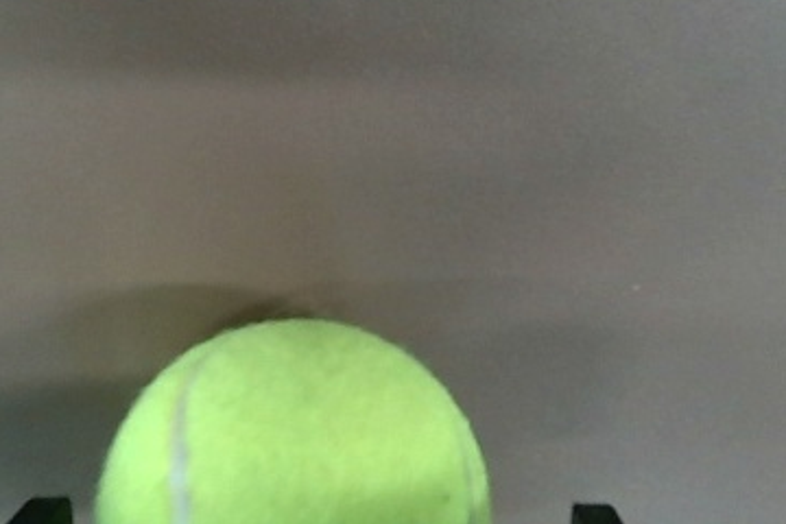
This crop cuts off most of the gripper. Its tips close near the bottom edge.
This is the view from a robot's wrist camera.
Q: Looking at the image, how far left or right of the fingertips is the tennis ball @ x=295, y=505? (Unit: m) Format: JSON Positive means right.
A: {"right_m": -0.003}
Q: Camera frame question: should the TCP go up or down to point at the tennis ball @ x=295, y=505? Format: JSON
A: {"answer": "up"}
